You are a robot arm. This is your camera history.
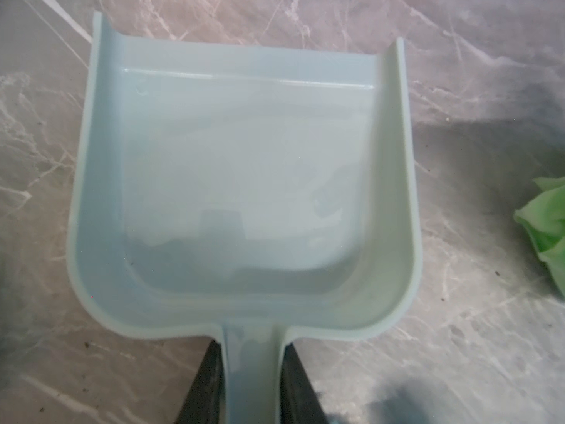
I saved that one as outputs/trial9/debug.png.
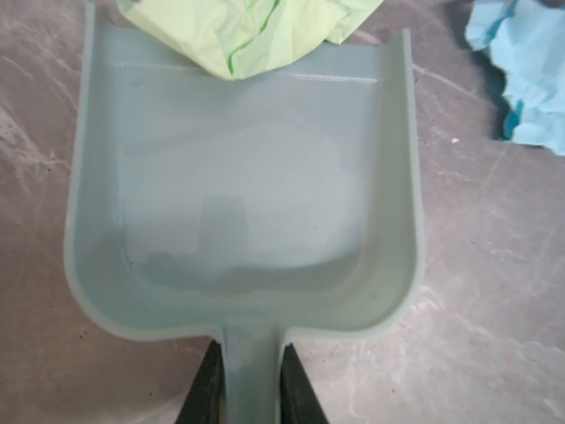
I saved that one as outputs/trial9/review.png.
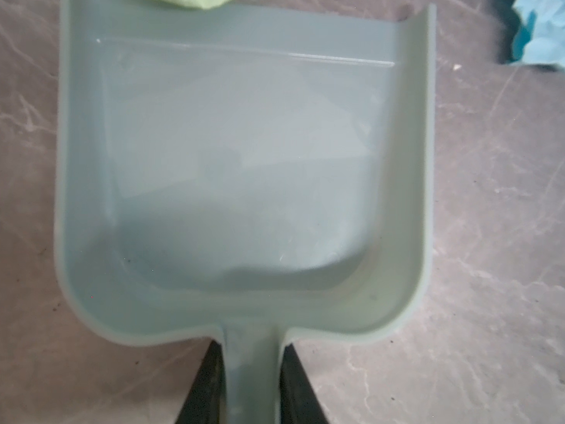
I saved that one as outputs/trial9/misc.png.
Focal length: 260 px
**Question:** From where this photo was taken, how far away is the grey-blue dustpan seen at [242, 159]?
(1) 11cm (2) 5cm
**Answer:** 1

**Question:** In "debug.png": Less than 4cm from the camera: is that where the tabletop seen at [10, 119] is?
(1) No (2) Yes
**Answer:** 1

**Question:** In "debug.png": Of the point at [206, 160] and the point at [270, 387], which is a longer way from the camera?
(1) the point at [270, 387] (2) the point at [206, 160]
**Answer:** 2

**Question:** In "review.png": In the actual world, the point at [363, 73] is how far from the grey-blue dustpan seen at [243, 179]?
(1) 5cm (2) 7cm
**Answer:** 2

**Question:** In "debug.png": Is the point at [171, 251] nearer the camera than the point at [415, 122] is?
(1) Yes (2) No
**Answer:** 1

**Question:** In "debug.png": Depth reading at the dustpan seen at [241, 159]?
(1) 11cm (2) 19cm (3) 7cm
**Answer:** 1

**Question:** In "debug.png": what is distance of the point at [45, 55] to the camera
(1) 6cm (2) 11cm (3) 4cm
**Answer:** 2

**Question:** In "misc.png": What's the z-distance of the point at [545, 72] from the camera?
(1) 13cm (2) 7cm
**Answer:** 1

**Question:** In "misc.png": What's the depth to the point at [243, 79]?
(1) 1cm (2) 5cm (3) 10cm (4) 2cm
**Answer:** 3

